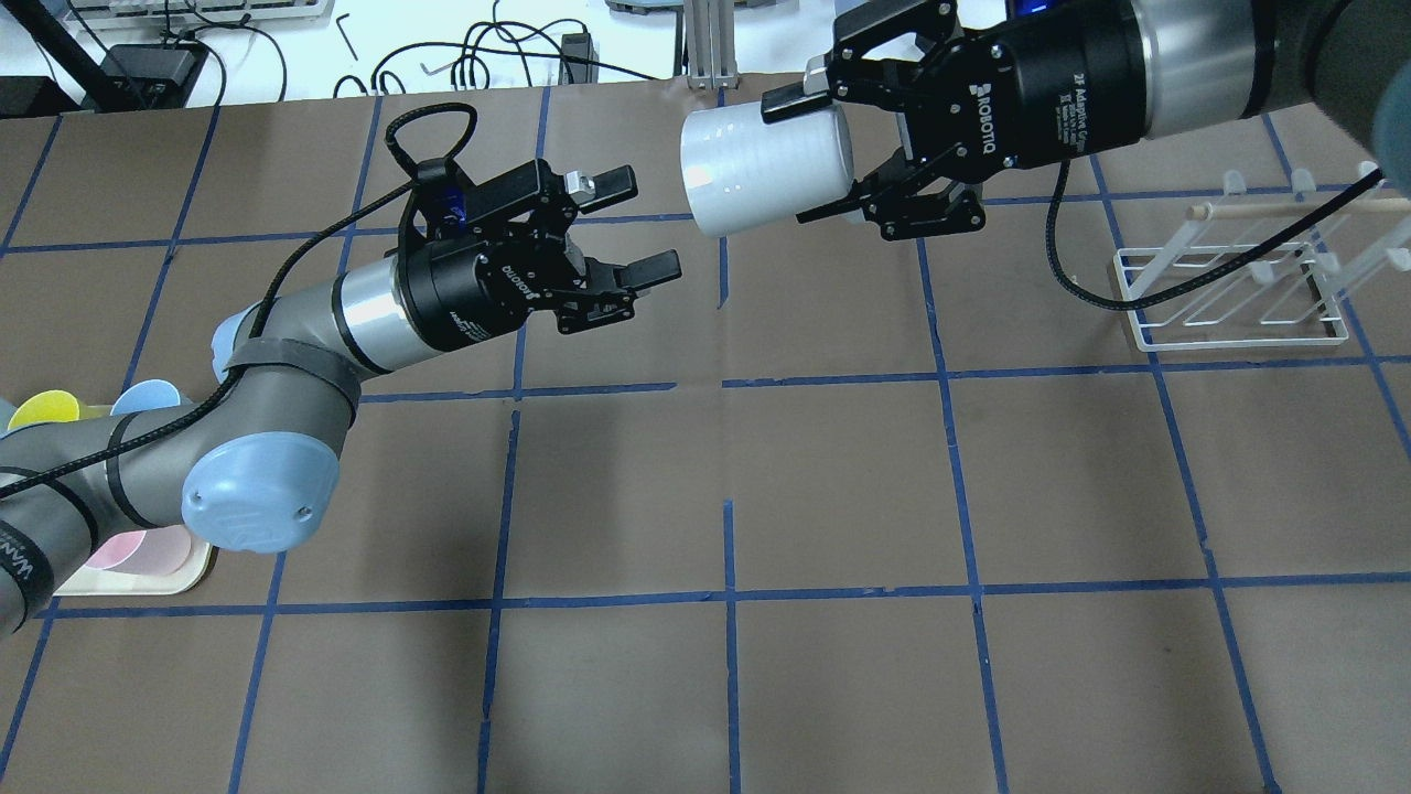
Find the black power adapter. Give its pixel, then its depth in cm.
(580, 45), 121.2 cm
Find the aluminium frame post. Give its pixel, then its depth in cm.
(710, 24), 97.4 cm
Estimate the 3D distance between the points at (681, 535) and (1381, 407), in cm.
76.7
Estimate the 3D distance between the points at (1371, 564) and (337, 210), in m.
1.247
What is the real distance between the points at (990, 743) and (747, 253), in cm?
59.5
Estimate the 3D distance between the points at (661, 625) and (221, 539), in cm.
42.6
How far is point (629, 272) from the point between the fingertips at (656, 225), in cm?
5.7
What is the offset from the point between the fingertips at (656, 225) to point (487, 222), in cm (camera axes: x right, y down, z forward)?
-9.8, 0.9, -5.0
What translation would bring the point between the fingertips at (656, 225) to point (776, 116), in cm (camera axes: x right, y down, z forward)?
7.1, -3.4, -10.6
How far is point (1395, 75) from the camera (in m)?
0.275
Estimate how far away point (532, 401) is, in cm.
89.2
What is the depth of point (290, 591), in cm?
81.1
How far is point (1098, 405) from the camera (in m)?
0.849
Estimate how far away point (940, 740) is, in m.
0.720
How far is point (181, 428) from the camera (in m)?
0.456
